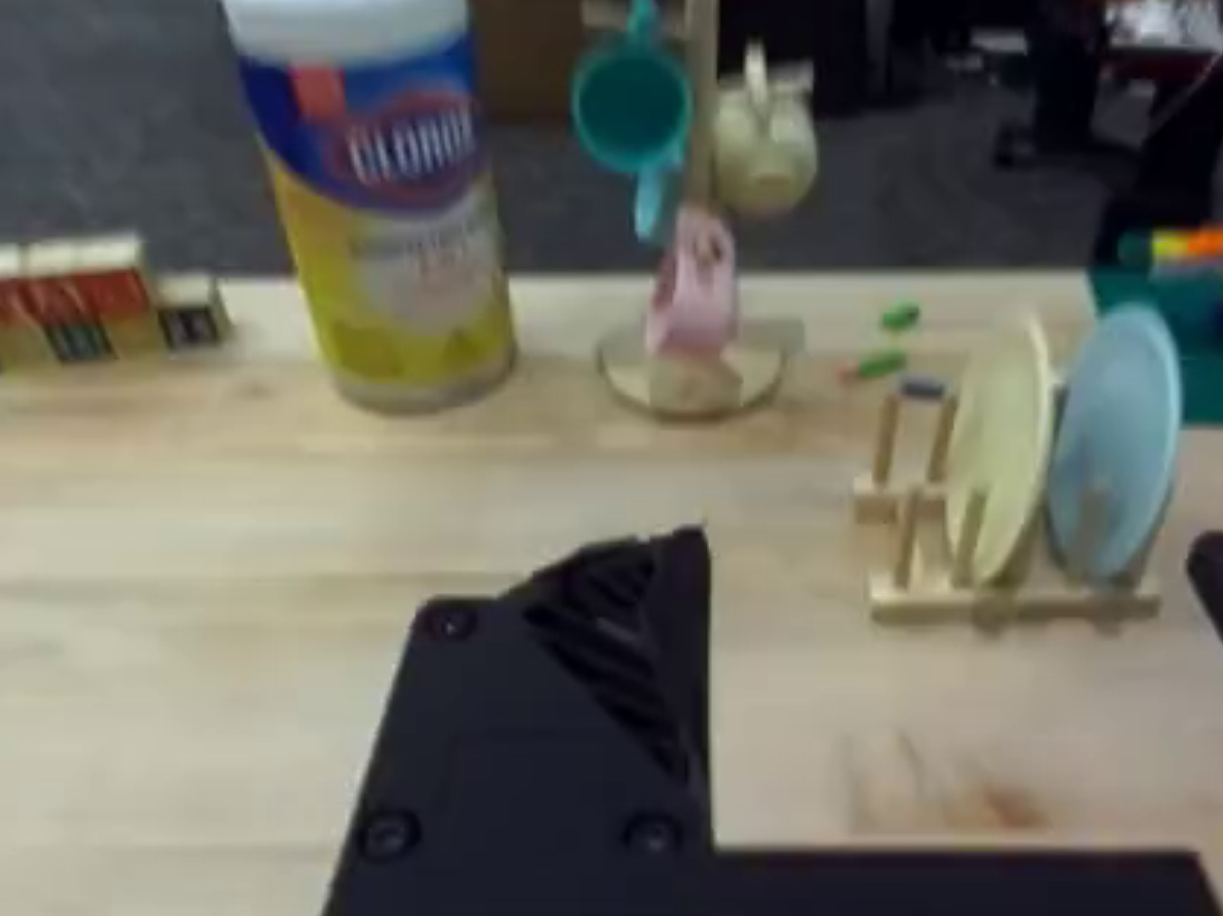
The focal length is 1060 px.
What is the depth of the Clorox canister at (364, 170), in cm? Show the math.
Real span ~ 10.0 cm
Edge pixels: (273, 186), (481, 151)
Span in pixels = sqrt((481 - 273)**2 + (186 - 151)**2) = 211 px
Depth = focal length * real span / span in pixels = 1060 * 10.0 / 211 = 50.2 cm
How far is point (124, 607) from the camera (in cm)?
48.2
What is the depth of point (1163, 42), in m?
1.338
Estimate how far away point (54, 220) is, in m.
2.715
